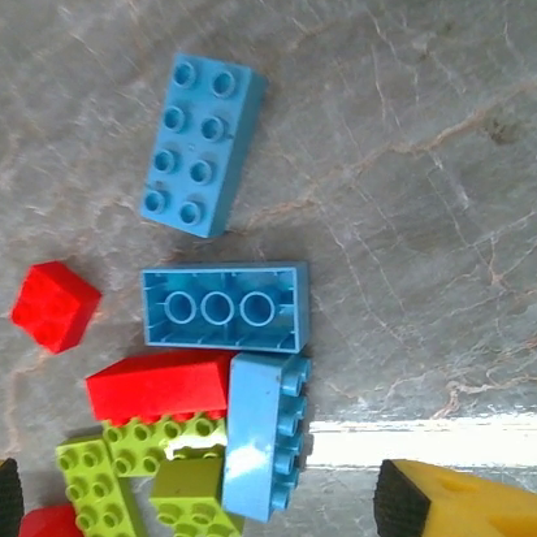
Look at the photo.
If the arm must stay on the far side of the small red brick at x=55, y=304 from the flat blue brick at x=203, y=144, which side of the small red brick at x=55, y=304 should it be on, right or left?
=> left
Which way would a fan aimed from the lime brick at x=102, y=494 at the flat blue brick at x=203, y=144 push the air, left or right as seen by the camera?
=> right
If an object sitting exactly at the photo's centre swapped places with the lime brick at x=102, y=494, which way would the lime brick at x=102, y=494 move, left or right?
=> right
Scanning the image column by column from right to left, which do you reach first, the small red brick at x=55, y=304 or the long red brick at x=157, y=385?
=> the long red brick
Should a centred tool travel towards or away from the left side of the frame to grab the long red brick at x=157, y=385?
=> towards
